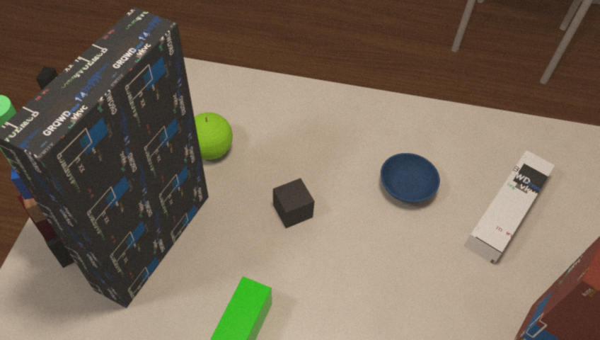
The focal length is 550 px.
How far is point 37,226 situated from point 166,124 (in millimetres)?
208

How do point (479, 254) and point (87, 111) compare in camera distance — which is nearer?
point (87, 111)

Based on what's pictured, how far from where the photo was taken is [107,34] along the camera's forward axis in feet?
1.75

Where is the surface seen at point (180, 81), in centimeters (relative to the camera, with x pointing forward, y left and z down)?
(59.5, 13.0, -9.5)

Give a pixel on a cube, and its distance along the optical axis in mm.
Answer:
(293,202), 751 mm

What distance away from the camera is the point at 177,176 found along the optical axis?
2.240 feet

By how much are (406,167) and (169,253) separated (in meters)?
0.37

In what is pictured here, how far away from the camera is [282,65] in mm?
2248

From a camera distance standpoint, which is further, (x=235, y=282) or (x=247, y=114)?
(x=247, y=114)

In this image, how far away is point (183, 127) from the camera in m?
0.64

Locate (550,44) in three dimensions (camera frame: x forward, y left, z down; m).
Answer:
(2.386, -1.087, -0.544)

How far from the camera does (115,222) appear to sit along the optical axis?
59.0 cm

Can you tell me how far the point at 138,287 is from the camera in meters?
0.71

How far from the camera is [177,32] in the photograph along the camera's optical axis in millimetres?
552

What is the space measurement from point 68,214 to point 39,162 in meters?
0.08

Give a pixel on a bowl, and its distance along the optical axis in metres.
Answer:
(410, 178), 0.831 metres

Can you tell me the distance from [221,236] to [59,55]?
1.79 meters

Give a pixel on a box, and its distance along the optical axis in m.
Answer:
(509,207), 0.770 m

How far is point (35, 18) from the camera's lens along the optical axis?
236.0 cm

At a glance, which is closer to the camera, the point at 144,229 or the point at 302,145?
the point at 144,229
